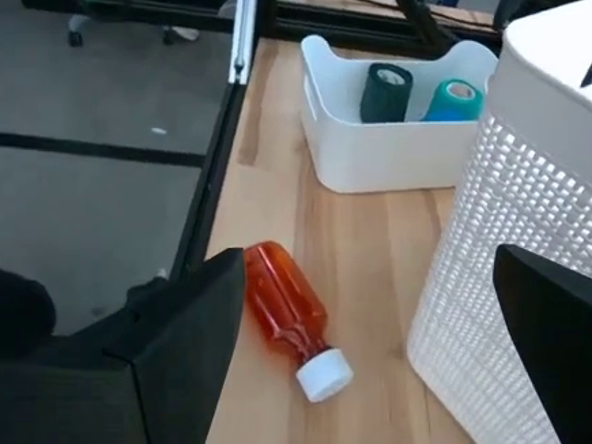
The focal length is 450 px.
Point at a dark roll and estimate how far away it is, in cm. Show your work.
Location: (385, 93)
Edge pixels: (363, 90), (408, 99)
Size in the image = sqrt((408 - 363)^2 + (99 - 90)^2) = 46 px
True size: about 4.6 cm
Depth = focal length * true size / size in the image = 450 * 4.6 / 46 = 45.0 cm
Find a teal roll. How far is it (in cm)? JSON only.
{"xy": [456, 101], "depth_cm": 41.7}
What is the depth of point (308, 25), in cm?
57.2
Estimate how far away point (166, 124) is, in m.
1.591
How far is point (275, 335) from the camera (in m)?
0.272
